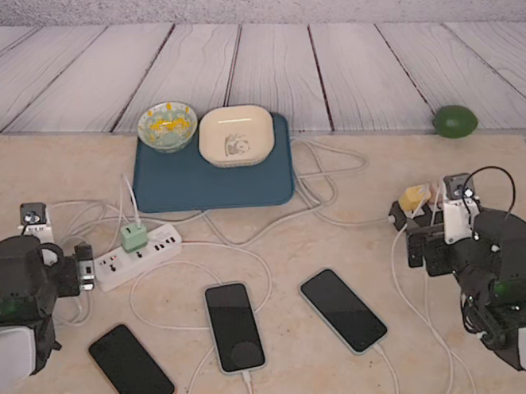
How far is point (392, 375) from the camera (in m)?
0.899
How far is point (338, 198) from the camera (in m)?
1.130
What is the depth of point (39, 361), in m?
0.700
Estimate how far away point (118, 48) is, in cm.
112.8
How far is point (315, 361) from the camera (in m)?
0.921
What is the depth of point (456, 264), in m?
0.780
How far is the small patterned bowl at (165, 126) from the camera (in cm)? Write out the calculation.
Opposite edges: (135, 126), (195, 126)
Physical size ≈ 11.9 cm
Apparent size = 195 - 135 = 60 px
Focal length ≈ 600 px
Depth = focal length × physical size / apparent size = 600 × 11.9 / 60 = 119.0 cm
